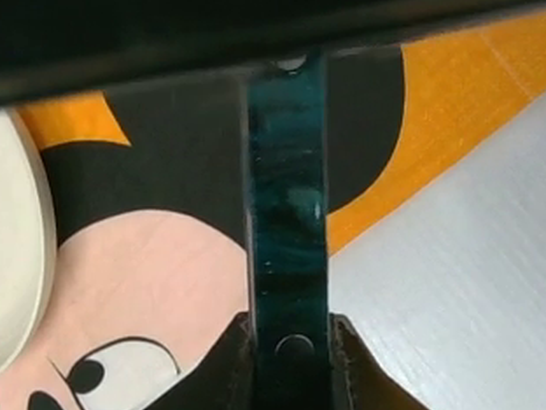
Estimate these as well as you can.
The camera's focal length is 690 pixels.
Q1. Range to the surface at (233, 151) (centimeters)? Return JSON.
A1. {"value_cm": 30.9}

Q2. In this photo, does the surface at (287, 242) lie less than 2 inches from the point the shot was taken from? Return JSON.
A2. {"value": false}

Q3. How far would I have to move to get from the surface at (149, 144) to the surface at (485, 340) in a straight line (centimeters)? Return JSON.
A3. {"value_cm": 17.7}

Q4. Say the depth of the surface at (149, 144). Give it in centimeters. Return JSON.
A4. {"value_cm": 33.0}

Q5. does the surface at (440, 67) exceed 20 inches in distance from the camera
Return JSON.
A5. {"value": false}

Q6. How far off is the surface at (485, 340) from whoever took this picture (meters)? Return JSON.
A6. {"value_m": 0.268}

